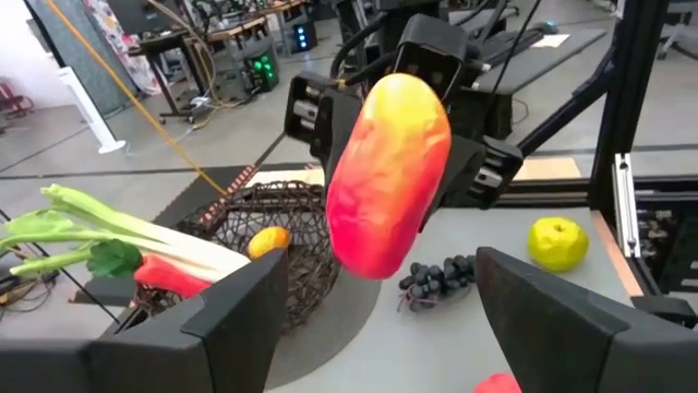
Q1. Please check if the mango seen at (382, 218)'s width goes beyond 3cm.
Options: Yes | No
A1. Yes

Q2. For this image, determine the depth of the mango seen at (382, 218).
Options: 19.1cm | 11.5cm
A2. 19.1cm

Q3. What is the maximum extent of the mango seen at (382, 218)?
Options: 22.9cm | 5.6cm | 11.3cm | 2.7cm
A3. 11.3cm

